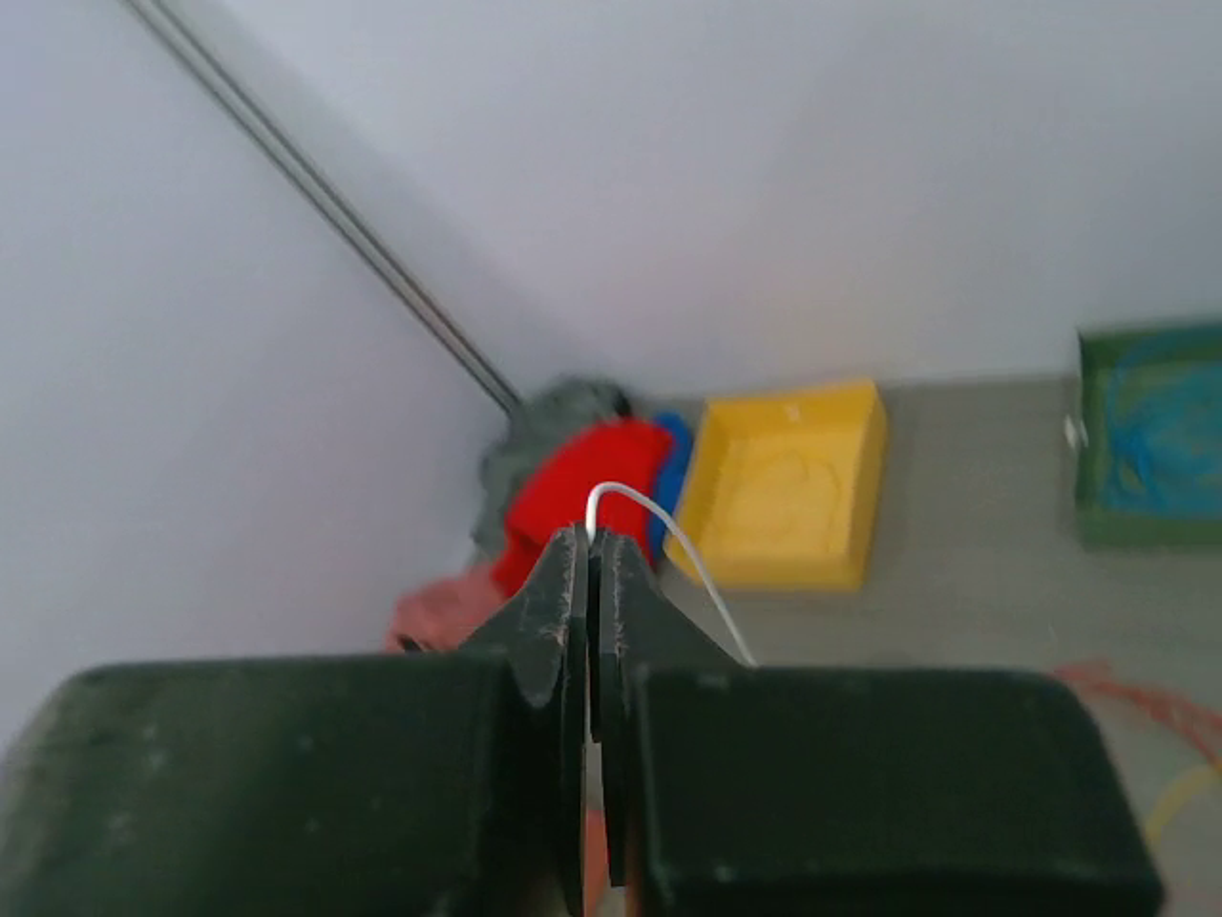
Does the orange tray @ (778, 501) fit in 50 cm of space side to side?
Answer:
Yes
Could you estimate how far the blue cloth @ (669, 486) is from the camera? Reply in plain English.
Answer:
The blue cloth @ (669, 486) has a depth from the camera of 79.9 cm.
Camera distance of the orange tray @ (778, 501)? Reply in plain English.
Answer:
The orange tray @ (778, 501) sits 77.2 cm from the camera.
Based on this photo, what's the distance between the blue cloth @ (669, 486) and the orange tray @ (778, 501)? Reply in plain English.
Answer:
The segment joining the blue cloth @ (669, 486) and the orange tray @ (778, 501) has a length of 11.5 cm.
